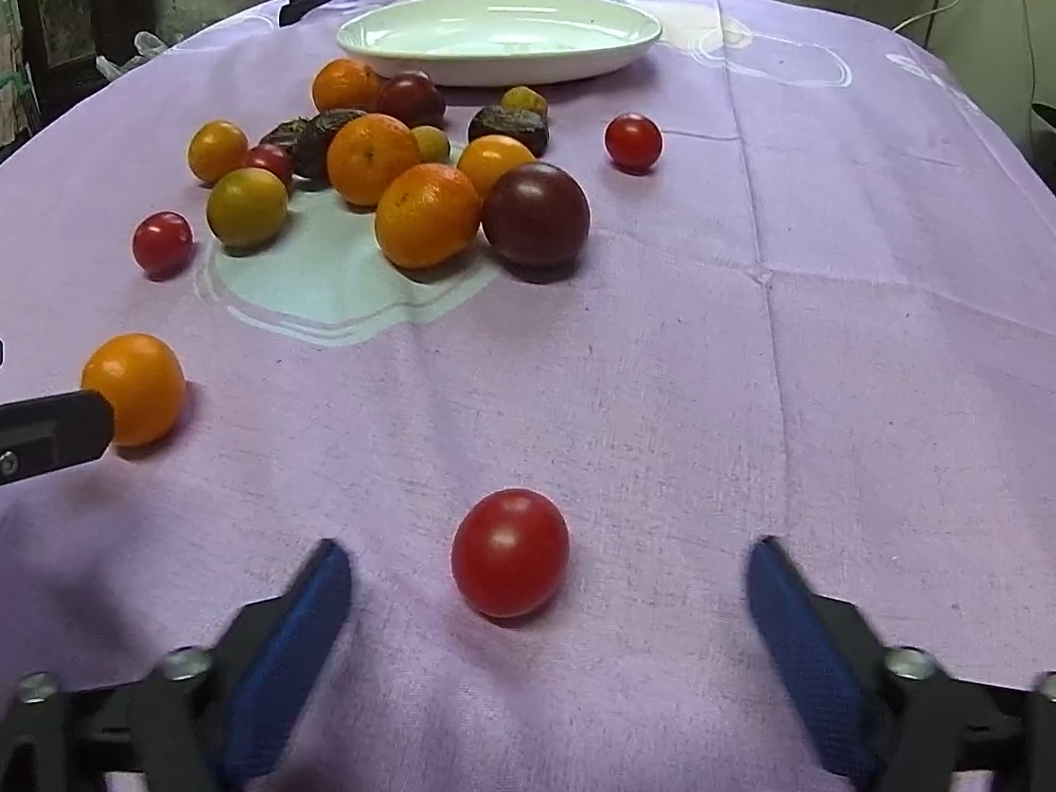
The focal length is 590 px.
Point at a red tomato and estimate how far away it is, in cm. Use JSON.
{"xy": [513, 537], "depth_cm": 12.6}
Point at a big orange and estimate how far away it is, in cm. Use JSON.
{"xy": [430, 208], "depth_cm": 20.5}
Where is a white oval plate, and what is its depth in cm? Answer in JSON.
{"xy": [487, 38], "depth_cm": 43.5}
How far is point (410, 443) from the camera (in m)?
0.17
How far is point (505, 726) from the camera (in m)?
0.12
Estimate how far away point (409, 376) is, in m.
0.18
